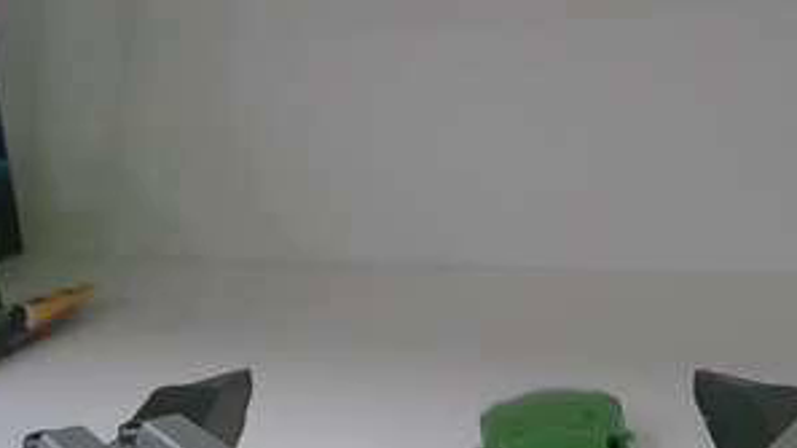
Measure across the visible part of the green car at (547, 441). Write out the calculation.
True size ≈ 3.7 cm
Opposite edges: (479, 441), (634, 441)
Size in the image = 634 - 479 = 155 px
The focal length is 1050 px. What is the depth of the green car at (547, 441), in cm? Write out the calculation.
Depth = focal length × true size / size in the image = 1050 × 3.7 / 155 = 25.1 cm
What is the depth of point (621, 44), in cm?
38.0
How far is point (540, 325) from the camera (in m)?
0.368
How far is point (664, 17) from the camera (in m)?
0.370
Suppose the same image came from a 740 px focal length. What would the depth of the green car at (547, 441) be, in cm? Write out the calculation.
Depth = focal length × true size / size in the image = 740 × 3.7 / 155 = 17.7 cm
